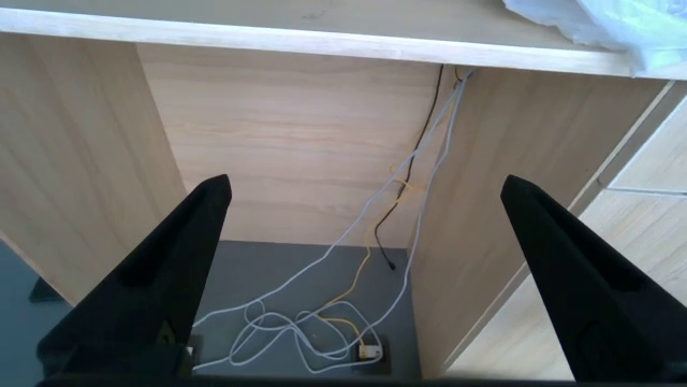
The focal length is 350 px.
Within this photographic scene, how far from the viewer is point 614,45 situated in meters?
0.261

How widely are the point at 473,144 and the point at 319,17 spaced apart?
487 mm

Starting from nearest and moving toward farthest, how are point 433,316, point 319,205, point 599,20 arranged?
point 599,20, point 433,316, point 319,205

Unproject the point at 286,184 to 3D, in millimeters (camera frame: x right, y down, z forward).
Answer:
(-161, -57, 955)

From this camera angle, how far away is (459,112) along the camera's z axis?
0.744 metres

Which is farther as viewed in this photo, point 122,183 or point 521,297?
point 122,183

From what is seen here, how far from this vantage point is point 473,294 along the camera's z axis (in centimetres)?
65.3

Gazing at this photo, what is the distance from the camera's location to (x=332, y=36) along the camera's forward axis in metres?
0.259

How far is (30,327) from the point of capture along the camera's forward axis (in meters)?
0.881

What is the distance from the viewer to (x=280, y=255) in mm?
1110

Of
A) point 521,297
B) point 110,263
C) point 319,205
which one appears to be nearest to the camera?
point 521,297

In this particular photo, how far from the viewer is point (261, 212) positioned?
103.2 centimetres

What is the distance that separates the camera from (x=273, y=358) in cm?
93.6

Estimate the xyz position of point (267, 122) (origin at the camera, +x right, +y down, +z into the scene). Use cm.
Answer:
(-18.0, -19.2, 81.4)

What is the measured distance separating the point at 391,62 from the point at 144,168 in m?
0.561

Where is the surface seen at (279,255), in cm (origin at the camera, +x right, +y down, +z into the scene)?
(-20.7, 15.4, 111.0)

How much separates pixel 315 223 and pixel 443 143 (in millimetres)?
443

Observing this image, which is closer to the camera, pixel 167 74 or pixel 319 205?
pixel 167 74

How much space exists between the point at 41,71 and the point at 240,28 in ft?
1.364

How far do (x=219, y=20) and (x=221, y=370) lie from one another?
0.917 meters

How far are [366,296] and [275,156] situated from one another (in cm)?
47.9

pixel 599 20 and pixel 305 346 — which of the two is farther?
pixel 305 346

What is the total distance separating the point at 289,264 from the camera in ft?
3.587
